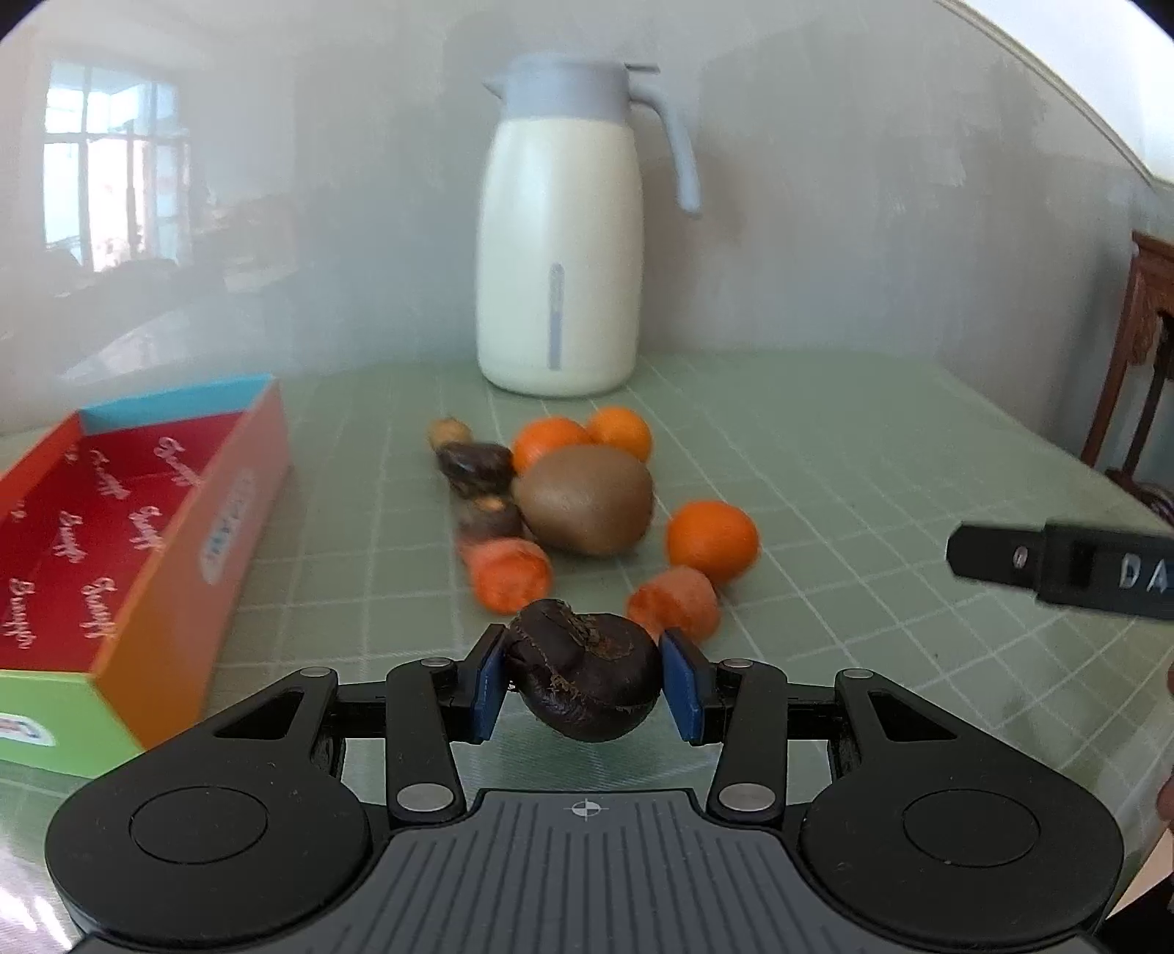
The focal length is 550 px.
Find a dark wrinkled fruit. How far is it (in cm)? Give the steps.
Location: (585, 674)
Edges: (504, 653), (659, 694)
Size in the image = sqrt((659 - 504)^2 + (694 - 653)^2) = 160 px
True size: about 3.7 cm
Distance = focal length * true size / size in the image = 550 * 3.7 / 160 = 12.7 cm
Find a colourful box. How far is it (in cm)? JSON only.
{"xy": [136, 508], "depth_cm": 24.8}
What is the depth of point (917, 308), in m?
0.57
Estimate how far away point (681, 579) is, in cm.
19.1
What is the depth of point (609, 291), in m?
0.37
